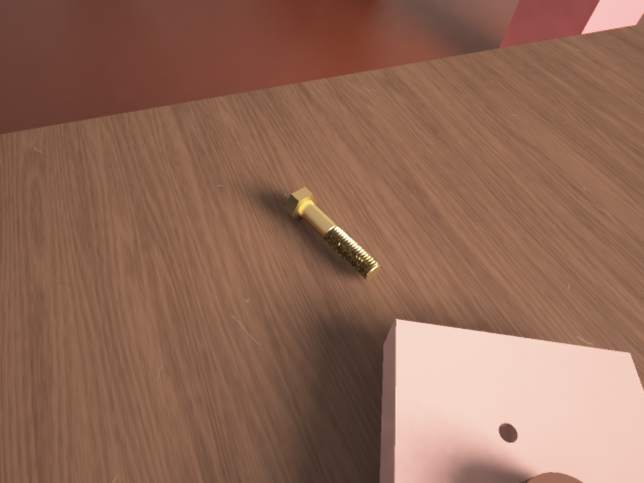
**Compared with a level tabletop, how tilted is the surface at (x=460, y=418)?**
About 0°.

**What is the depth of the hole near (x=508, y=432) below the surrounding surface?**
About 0.5 centimetres.

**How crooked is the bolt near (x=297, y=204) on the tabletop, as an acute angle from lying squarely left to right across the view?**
About 50°.

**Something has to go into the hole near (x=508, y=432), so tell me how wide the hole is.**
About 0.8 centimetres.

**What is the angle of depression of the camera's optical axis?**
About 51°.

